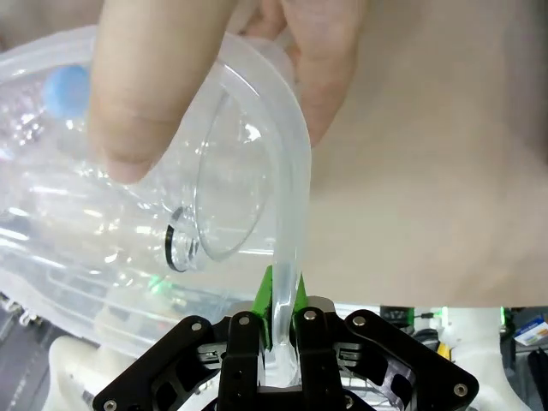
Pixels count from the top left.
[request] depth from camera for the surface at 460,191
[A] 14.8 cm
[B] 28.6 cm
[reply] [B] 28.6 cm
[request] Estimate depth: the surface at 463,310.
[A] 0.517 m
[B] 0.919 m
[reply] [A] 0.517 m
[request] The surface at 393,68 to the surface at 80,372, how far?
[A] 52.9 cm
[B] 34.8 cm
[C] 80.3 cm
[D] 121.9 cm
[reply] [C] 80.3 cm
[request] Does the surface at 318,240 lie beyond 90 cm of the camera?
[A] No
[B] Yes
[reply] [A] No
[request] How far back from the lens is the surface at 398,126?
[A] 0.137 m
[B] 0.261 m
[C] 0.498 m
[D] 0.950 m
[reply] [B] 0.261 m
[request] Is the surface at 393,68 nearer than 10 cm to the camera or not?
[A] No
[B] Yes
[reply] [A] No
